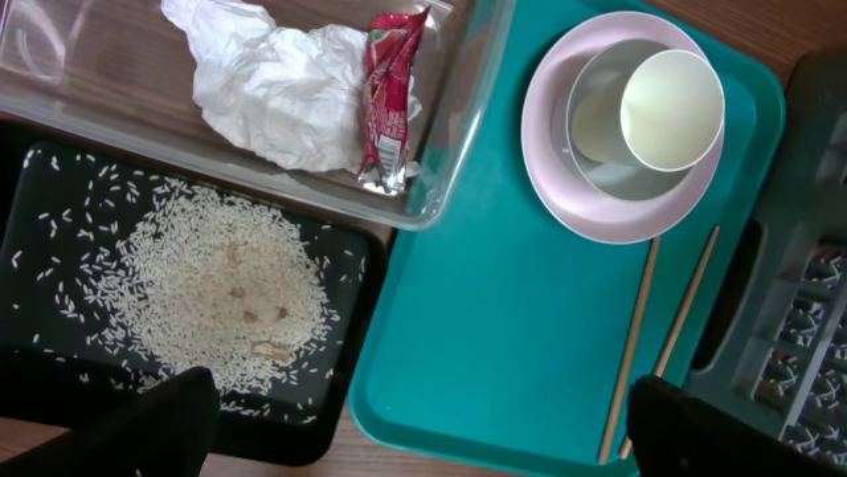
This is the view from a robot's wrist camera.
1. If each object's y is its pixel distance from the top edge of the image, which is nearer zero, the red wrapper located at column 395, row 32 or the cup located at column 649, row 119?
The red wrapper
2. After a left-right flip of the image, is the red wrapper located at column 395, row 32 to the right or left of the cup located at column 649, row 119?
Right
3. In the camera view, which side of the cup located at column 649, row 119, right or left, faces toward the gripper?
Left
